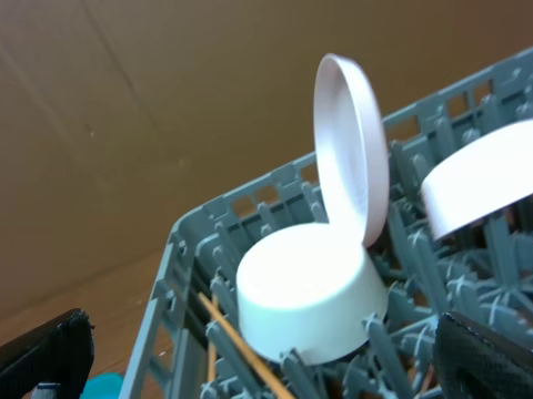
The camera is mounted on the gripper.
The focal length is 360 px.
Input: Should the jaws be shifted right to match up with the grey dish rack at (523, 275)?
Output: yes
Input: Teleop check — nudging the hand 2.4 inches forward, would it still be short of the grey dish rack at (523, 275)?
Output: yes
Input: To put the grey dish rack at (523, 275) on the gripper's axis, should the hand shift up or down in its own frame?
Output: down
